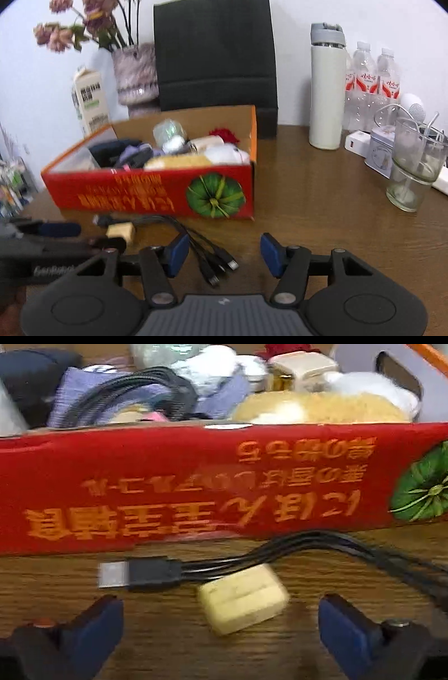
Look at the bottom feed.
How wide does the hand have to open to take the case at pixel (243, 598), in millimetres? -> 23 millimetres
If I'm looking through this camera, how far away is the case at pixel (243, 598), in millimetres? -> 170 millimetres
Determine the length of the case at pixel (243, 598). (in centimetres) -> 3.4 centimetres
